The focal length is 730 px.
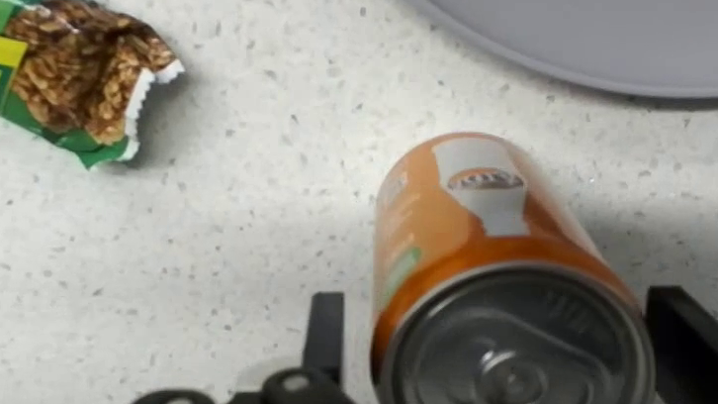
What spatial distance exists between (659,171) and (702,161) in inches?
0.52

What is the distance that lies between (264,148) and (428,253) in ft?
0.313

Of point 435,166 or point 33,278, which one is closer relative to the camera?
point 435,166

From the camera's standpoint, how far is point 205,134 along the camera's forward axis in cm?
23.0

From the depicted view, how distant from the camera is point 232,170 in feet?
0.767

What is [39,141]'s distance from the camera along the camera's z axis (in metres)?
0.233

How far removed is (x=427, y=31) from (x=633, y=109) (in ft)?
0.221

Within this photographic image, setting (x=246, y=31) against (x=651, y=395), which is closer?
(x=651, y=395)

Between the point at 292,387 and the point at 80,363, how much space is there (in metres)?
0.168

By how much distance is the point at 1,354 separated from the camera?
0.846ft

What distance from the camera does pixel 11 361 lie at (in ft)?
0.849

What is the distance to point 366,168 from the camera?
0.761ft

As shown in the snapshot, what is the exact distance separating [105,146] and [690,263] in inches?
7.49

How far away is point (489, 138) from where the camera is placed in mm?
216

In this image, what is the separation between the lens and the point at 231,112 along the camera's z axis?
228mm

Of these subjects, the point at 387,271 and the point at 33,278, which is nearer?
the point at 387,271

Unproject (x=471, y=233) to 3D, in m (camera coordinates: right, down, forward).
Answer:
(0.024, 0.007, 0.152)

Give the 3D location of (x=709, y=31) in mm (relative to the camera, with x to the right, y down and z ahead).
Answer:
(99, -48, 209)

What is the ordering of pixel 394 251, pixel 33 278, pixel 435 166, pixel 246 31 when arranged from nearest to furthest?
pixel 394 251, pixel 435 166, pixel 246 31, pixel 33 278

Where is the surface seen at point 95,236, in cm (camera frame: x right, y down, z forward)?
(-8.8, 1.2, 24.3)

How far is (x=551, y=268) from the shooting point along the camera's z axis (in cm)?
14.0

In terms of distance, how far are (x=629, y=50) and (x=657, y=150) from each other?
35 mm

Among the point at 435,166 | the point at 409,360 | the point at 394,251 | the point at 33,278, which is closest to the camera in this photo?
the point at 409,360
